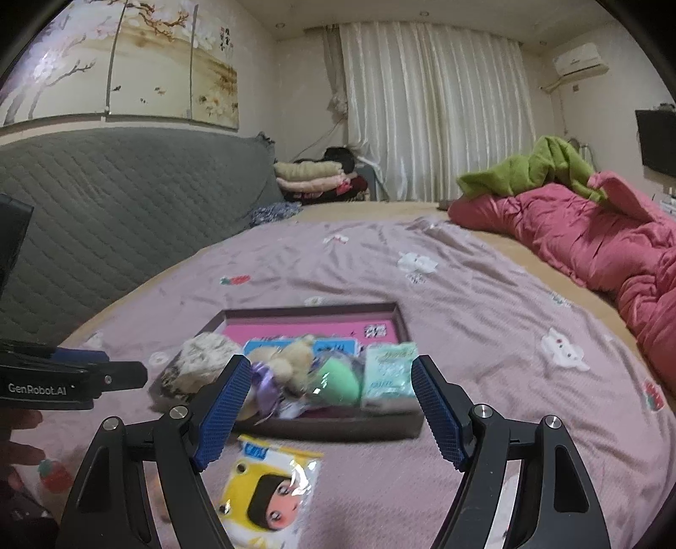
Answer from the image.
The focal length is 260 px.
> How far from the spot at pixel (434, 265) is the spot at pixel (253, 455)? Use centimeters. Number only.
51.8
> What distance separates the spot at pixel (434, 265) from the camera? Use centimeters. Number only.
55.9
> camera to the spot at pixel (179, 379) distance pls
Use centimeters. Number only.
21.4
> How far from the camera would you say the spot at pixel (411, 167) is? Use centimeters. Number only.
246.0
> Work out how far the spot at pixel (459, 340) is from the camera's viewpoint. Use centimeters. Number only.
32.5
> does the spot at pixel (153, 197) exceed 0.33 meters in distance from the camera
Yes.
